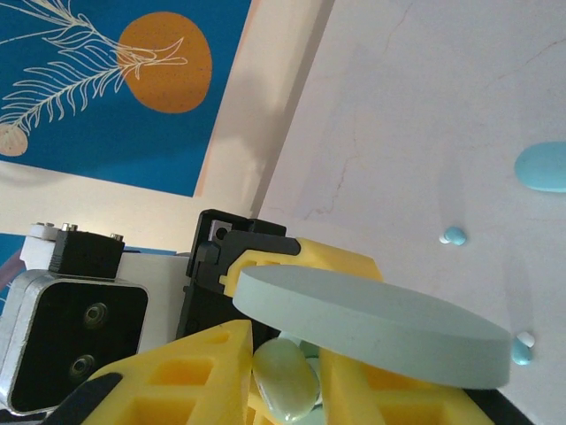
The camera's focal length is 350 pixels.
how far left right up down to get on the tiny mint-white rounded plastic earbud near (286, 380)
left by 0 millimetres / down by 4 millimetres
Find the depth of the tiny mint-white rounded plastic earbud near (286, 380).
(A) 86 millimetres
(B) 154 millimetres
(A)
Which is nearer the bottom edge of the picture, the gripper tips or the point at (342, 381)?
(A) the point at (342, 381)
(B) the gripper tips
(A)
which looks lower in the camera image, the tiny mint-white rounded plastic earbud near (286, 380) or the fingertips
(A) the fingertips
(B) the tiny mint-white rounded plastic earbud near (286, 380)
(B)
